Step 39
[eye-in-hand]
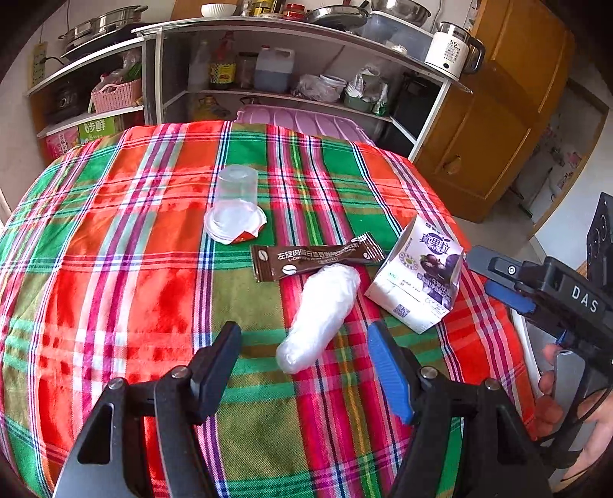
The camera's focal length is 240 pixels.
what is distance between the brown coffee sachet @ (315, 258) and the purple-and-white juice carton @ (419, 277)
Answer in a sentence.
The estimated distance from the purple-and-white juice carton @ (419, 277) to the brown coffee sachet @ (315, 258) is 68 millimetres.

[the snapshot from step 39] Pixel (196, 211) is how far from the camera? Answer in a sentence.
The depth at pixel (196, 211) is 168 millimetres.

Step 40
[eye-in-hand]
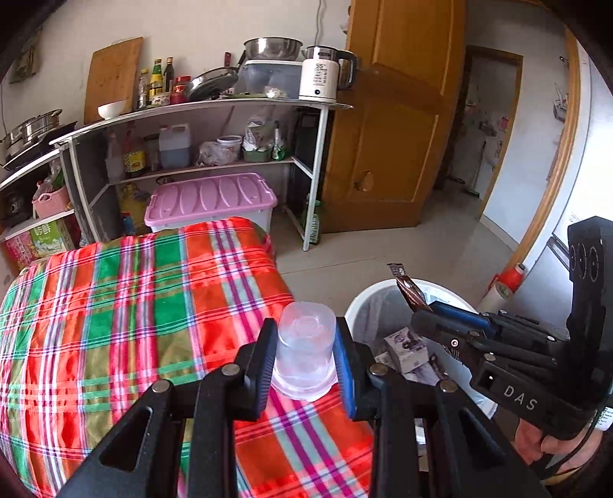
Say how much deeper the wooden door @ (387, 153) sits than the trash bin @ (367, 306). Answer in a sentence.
Measured from the camera, the wooden door @ (387, 153) sits behind the trash bin @ (367, 306) by 797 millimetres.

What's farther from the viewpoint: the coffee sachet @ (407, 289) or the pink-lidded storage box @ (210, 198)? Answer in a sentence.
Of the coffee sachet @ (407, 289) and the pink-lidded storage box @ (210, 198), the one with the larger depth is the pink-lidded storage box.

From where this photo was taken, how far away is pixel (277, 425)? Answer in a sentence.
Looking through the camera, pixel (277, 425) is about 174 millimetres away.

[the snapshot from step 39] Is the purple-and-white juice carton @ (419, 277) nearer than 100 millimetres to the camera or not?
No

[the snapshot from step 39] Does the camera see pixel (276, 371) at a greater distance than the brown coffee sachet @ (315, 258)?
No

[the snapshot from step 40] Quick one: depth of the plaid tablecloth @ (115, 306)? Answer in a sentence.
The distance from the camera to the plaid tablecloth @ (115, 306) comes out to 236 millimetres.

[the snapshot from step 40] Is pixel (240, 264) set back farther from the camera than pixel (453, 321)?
Yes

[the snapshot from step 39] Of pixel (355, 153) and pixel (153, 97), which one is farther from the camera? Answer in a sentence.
Of pixel (153, 97) and pixel (355, 153), the camera is farther from pixel (153, 97).

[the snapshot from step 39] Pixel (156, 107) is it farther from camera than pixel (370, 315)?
Yes

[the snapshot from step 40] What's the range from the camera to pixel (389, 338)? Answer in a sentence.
From where the picture was taken, pixel (389, 338) is about 376 millimetres away.

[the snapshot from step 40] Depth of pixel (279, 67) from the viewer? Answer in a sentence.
Pixel (279, 67) has a depth from the camera of 750 millimetres.

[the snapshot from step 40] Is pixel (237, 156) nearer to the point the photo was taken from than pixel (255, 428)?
No

